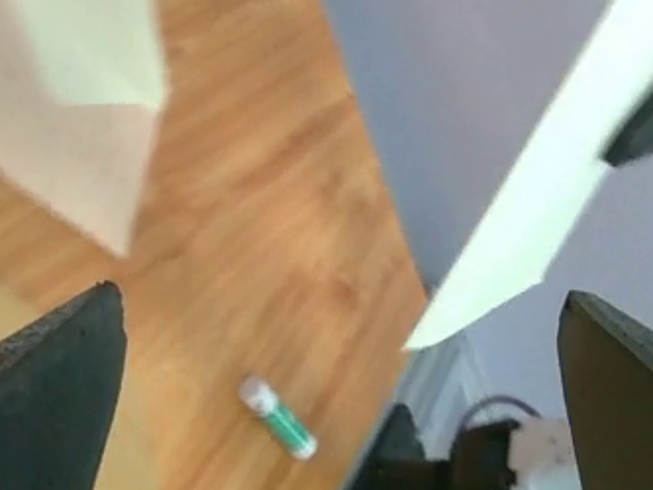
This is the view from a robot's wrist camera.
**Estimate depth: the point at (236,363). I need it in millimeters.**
606 millimeters

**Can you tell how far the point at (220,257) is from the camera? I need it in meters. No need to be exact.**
0.61 meters

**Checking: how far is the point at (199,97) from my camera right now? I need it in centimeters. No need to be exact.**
62 centimeters

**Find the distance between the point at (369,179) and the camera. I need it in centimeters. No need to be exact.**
85 centimeters

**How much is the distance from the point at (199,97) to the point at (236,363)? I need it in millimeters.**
195 millimeters

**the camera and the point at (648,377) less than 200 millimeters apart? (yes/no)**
Yes

